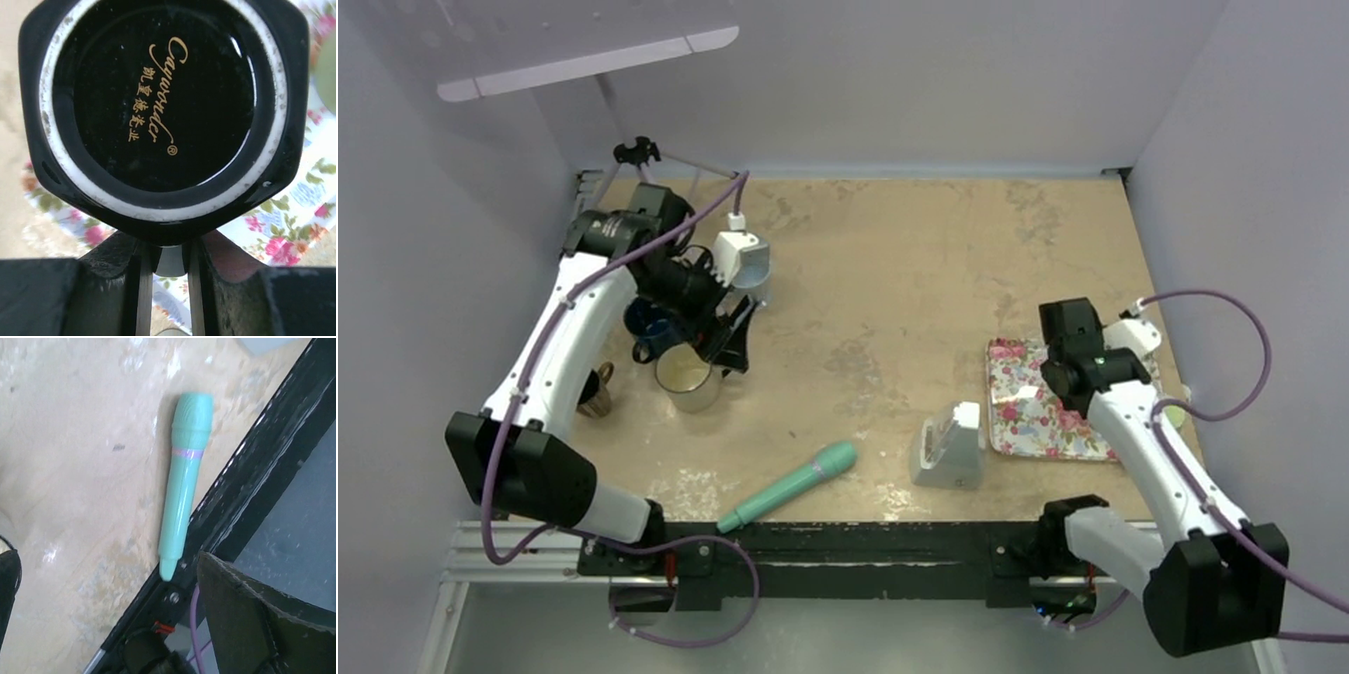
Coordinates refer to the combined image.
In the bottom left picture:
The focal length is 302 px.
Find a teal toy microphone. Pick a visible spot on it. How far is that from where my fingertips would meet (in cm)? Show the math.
Where the fingertips would meet: pixel (108, 558), depth ≈ 14.8 cm
Teal toy microphone: pixel (183, 478), depth ≈ 35.3 cm
Forward = object depth − fingertip depth = 35.3 − 14.8 = 20.5 cm
Right of the fingertips ≈ 7.7 cm
Down from the fingertips ≈ -6.0 cm
Total distance = √(forward² + right² + down²) = √(20.5² + 7.7² + (-6.0)²) = 22.7 cm
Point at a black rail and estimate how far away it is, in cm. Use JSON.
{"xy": [257, 464], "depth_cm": 42.1}
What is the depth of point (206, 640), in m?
0.487
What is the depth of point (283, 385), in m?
0.401
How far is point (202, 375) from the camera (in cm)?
35.7
